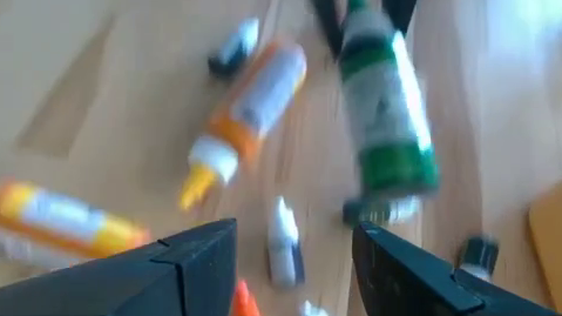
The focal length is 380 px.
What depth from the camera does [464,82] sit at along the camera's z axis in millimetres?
312

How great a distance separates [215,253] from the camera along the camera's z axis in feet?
0.266

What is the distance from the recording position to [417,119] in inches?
6.92

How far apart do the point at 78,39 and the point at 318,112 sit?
17.3 centimetres

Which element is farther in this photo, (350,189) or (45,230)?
(350,189)

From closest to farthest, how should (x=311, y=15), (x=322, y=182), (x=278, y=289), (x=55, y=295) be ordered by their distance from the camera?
(x=55, y=295) → (x=278, y=289) → (x=322, y=182) → (x=311, y=15)

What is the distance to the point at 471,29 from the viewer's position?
0.337m

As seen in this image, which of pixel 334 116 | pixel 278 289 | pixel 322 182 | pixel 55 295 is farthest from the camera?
pixel 334 116

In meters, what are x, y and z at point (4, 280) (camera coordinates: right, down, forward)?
(-0.145, 0.064, 0.189)

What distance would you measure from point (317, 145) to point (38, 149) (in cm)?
17.4

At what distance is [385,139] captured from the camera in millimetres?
171

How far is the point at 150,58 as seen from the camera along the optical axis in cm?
26.1

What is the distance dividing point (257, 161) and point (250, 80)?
51 mm

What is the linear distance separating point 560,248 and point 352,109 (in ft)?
0.577

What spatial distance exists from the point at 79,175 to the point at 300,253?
13.8 cm

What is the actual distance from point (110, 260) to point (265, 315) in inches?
6.36

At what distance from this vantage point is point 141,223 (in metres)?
0.216

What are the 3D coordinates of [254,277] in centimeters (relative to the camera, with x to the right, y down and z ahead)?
(-1.6, 6.9, 21.7)

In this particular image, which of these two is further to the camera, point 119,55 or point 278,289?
point 119,55

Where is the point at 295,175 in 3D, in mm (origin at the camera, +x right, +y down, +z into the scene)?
(9, 12, 248)

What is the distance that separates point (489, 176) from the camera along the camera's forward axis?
0.920ft

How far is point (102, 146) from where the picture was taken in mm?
229

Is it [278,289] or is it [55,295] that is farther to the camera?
[278,289]
